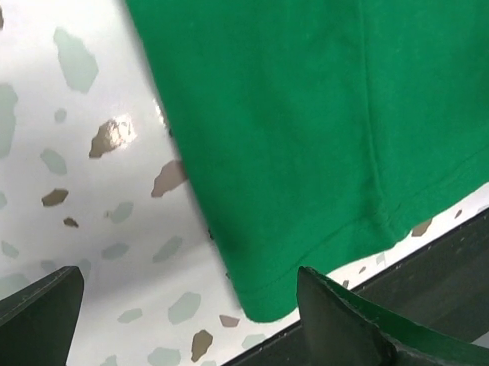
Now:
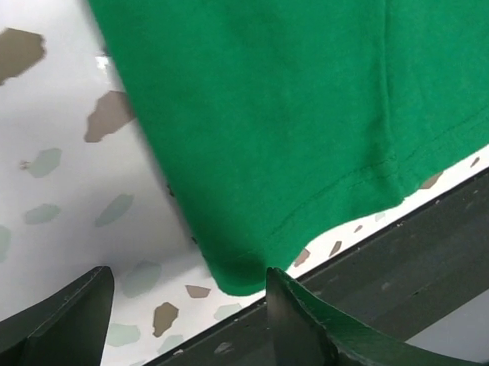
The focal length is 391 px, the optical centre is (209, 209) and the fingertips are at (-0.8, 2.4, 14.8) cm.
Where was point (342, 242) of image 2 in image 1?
[349, 281]
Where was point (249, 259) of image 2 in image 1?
[272, 289]
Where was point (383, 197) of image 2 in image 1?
[379, 241]
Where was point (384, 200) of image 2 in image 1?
[380, 243]
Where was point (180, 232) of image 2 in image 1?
[217, 269]
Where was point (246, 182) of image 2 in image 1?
[269, 227]
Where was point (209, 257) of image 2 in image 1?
[239, 289]
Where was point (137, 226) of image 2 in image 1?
[184, 263]
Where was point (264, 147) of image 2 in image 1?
[282, 201]
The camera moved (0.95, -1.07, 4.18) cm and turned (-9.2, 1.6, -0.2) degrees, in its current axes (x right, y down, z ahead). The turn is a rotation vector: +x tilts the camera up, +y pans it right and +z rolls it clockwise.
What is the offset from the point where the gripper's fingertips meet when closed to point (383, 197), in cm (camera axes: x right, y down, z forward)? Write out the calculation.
Match in image 1: (379, 241)
Lens distortion: small
Without the rotation = (379, 241) rotated by (9.2, -1.6, 0.2) degrees = (366, 179)
Parallax in y = 179 - 197 = -18 px
Pixels from centre = 179 - 209 = -30 px
Depth = (focal length * move down - pixels from centre * move ahead) / parallax = (391 * (-1.07) - (-30) * 4.18) / (-18) = (-418.37 - (-125.4)) / (-18) = -292.97 / (-18) = 16.3 cm
Right of the camera = (x - centre x) * depth / focal length = (383 - 209) * 16.3 / 391 = 7.3 cm
Down from the camera = (y - centre y) * depth / focal length = (197 - 209) * 16.3 / 391 = -0.5 cm
From the fingertips = (right, down, depth) - fingertips = (7.3, -0.5, 16.3) - (-0.8, 2.4, 14.8) = (8.1, -2.9, 1.5) cm
Is that point where the fingertips would close? no
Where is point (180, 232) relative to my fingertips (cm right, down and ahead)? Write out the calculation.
Match in image 1: (217, 269)
Lens distortion: small
Without the rotation = (217, 269) rotated by (9.2, -1.6, 0.2) degrees = (206, 206)
Parallax in x = 206 - 180 = 26 px
Pixels from centre = 206 - 209 = -3 px
Depth = (focal length * move right - pixels from centre * move ahead) / parallax = (391 * 0.95 - (-3) * 4.18) / 26 = (371.45 - (-12.54)) / 26 = 383.99 / 26 = 14.8 cm
Right of the camera = (x - centre x) * depth / focal length = (180 - 209) * 14.8 / 391 = -1.1 cm
Down from the camera = (y - centre y) * depth / focal length = (232 - 209) * 14.8 / 391 = 0.9 cm
From the fingertips = (right, down, depth) - fingertips = (-1.1, 0.9, 14.8) - (-0.8, 2.4, 14.8) = (-0.3, -1.5, 0.0) cm
Is that point where the fingertips would close? maybe
